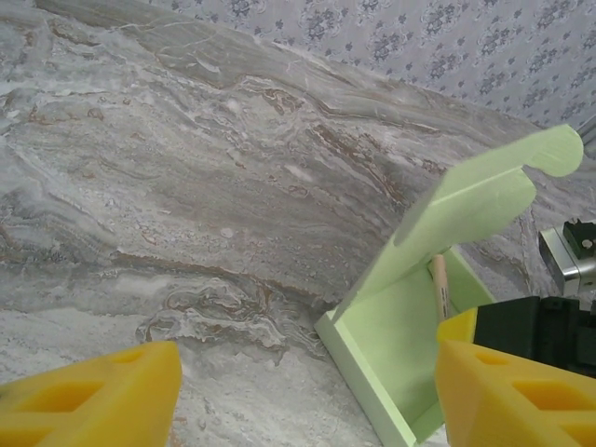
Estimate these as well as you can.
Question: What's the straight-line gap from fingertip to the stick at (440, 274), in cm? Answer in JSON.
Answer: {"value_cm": 26.1}

